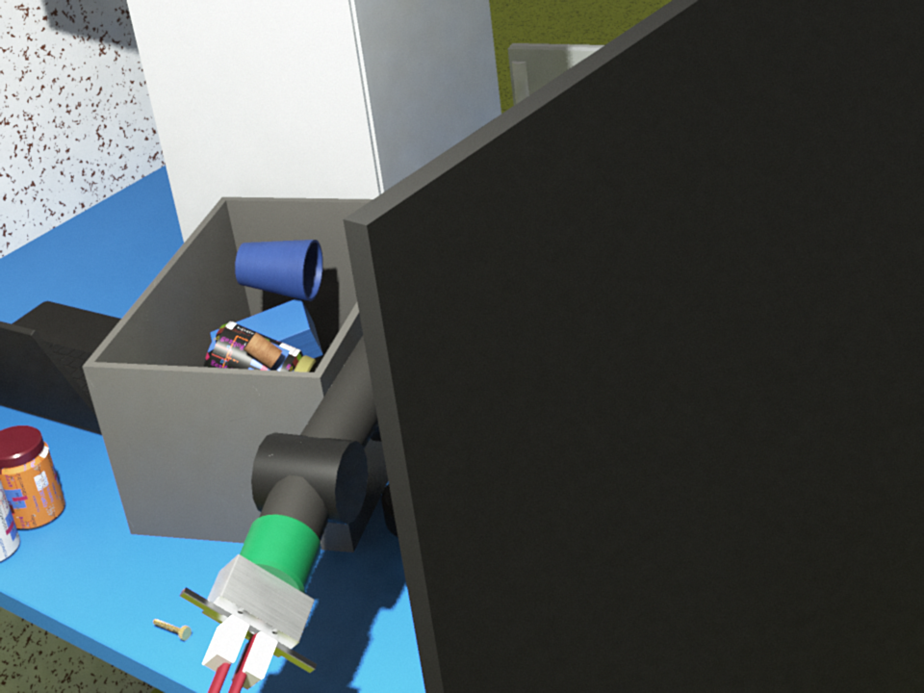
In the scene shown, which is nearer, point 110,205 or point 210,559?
point 210,559

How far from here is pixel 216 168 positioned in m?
1.934

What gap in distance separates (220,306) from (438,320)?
85.5 centimetres

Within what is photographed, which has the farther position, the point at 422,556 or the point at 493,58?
the point at 493,58

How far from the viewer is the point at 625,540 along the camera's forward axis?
1.407m

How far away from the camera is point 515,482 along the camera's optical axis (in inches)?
48.38

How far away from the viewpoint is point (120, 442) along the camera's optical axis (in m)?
1.651

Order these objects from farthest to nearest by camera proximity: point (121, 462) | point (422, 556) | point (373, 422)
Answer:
1. point (121, 462)
2. point (373, 422)
3. point (422, 556)

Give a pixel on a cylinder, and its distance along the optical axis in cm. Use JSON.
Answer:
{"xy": [263, 350], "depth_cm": 167.2}

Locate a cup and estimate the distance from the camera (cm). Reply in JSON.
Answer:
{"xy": [281, 267], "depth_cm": 177.0}

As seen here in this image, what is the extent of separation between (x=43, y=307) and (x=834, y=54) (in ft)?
3.812

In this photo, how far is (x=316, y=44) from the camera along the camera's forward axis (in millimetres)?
1788

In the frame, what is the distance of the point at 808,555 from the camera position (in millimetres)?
1791

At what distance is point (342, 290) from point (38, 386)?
381 millimetres

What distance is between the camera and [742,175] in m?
1.421

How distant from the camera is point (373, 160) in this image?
184.7 cm

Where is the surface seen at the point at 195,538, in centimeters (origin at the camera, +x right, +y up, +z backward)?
(-28.8, -20.8, -169.9)

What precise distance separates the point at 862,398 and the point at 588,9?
12.949 feet

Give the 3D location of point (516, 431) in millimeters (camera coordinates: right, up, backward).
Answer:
(42, -66, -1212)
